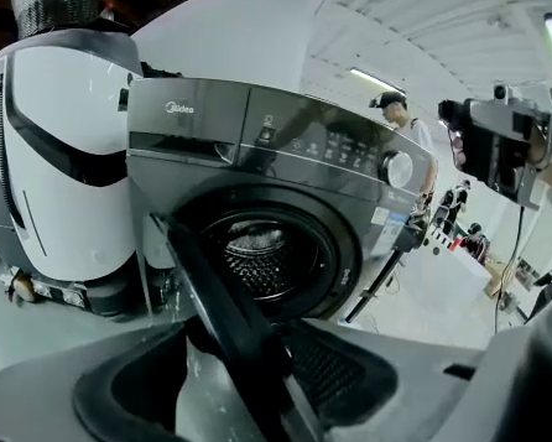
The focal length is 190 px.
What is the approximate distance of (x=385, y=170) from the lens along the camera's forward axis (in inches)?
12.74

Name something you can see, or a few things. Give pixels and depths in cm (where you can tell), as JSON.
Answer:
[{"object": "dark front-loading washing machine", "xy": [266, 155], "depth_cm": 29.1}, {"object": "white appliance", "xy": [50, 180]}]

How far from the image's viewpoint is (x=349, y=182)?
1.081 ft

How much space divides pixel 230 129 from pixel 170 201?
165 millimetres

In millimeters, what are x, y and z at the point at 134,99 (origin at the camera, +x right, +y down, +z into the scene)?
(-222, -209, 224)

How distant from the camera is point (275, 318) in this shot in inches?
21.33

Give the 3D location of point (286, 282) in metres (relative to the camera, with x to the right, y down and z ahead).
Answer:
(0.036, 0.194, 0.572)

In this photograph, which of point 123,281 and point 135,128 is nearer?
point 135,128

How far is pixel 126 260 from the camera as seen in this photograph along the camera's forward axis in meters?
0.589

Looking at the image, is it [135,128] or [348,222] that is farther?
[348,222]

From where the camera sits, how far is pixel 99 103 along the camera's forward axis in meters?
0.338

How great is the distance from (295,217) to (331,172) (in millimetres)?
101

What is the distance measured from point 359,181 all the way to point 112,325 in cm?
102.4

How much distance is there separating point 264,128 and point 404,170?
265mm

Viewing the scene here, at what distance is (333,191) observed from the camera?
0.332 m

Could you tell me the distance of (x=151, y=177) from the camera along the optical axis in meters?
0.282

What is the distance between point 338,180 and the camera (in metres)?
0.325

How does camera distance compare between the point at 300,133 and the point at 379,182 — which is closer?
the point at 300,133
